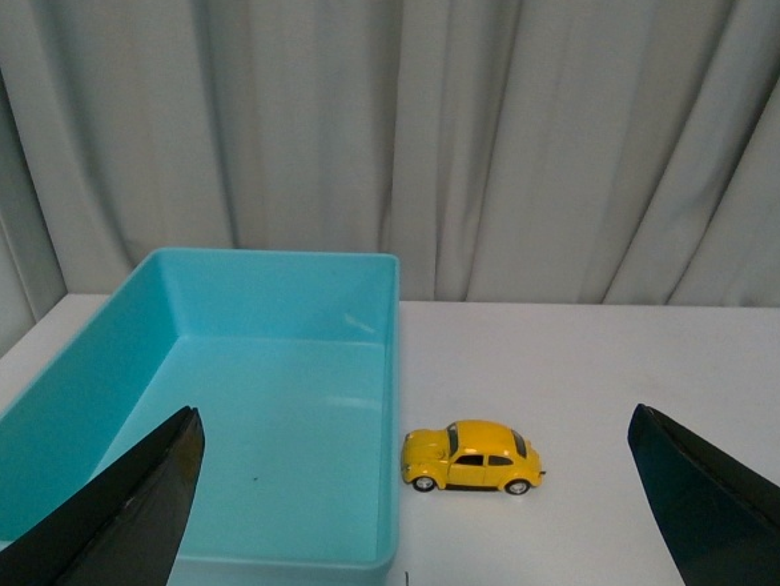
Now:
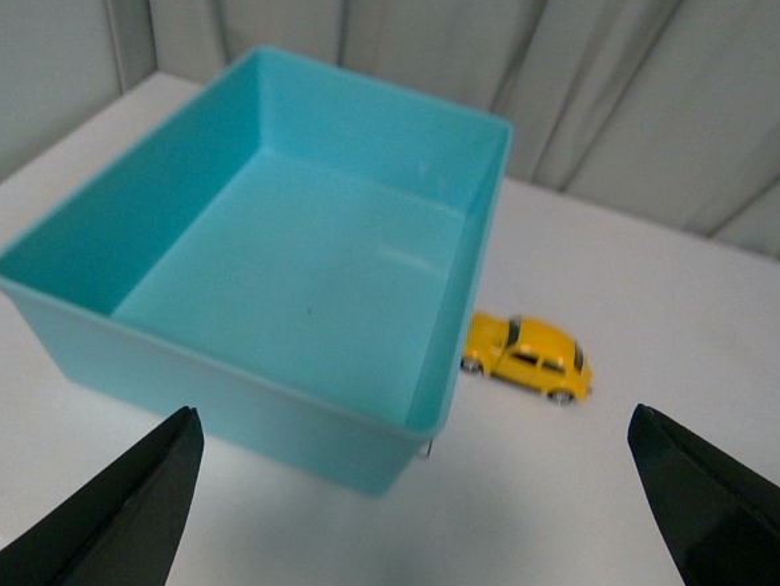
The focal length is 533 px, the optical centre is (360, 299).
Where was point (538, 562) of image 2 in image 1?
out of view
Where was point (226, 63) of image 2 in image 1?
[131, 269]
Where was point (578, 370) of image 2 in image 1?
[523, 457]
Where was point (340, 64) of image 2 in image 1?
[235, 246]
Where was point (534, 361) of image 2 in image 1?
[480, 460]
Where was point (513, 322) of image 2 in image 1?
[450, 430]
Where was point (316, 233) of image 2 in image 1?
[247, 401]
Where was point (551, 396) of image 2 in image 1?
[509, 490]
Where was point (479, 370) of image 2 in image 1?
[434, 487]
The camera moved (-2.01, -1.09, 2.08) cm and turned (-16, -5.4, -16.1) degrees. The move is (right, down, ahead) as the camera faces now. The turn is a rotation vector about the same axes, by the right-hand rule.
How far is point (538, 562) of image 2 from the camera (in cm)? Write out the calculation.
Same point in image 1: out of view, so can't triangulate
Estimated depth ≈ 31.2 cm
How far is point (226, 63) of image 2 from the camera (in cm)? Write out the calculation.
Same point in image 1: (131, 269)
Lens distortion: small
With the camera's turn undone = (131, 269) rotated by (16, 5.4, 16.1) degrees = (213, 59)
Parallax in x = 213 - 226 = -13 px
Pixels from centre = 213 - 360 = -147 px
Depth = (focal length * move right - pixels from centre * move ahead) / parallax = (533 * (-2.01) - (-147) * 2.08) / (-13) = (-1071.33 - (-305.76)) / (-13) = -765.57 / (-13) = 58.9 cm
